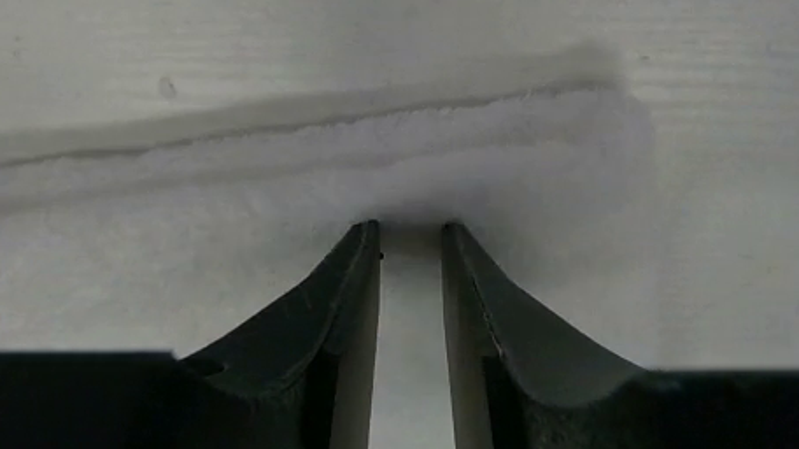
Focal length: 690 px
Relative to the gripper, how far over to the left or right is the towel at (191,218)?
Answer: 5.8 cm left
Measured only along the gripper's pointing direction, how far away from the fingertips is the towel at (191,218)?
Answer: approx. 2.3 cm
